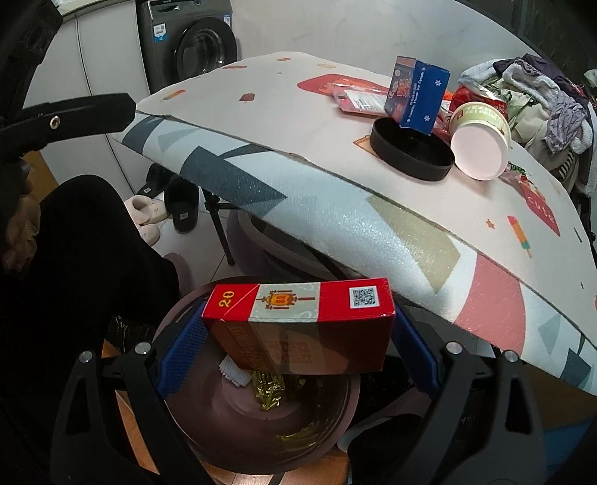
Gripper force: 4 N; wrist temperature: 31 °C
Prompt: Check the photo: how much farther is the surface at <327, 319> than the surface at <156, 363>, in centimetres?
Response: 2.6

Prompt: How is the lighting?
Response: Fairly dim indoor light

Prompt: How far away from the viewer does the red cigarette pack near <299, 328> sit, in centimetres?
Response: 9.1

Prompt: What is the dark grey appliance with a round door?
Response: It is a front-loading washing machine.

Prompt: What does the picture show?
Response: A gripper holds a red and white box above a round bin, beside a table with a colourful geometric cloth and a few small items on it.

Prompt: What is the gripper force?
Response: 4 N

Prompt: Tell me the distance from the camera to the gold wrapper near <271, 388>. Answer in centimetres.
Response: 38.6

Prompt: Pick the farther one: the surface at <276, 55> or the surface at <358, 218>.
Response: surface at <276, 55>

